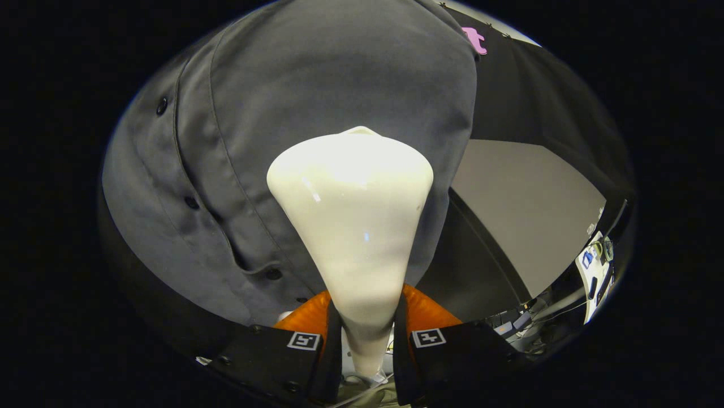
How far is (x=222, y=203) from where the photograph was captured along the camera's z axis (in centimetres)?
10.7

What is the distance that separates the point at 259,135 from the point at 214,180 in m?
0.052

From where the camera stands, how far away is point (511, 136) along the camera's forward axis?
2.677 ft

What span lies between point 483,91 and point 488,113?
0.156 metres

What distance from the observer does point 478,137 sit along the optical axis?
84.2cm

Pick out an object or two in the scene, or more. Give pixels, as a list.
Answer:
- button placket (192, 170)
- hanging grey button-up shirt (317, 84)

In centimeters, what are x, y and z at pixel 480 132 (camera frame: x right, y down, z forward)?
(64.0, -50.9, 81.7)

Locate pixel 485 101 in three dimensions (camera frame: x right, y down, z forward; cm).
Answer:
(63.3, -67.7, 66.2)

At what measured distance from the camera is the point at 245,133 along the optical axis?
3.45 inches

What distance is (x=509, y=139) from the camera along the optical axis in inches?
32.76

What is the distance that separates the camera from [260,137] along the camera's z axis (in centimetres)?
9.3

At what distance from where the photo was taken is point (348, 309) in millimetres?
101

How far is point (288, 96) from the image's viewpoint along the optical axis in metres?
0.083
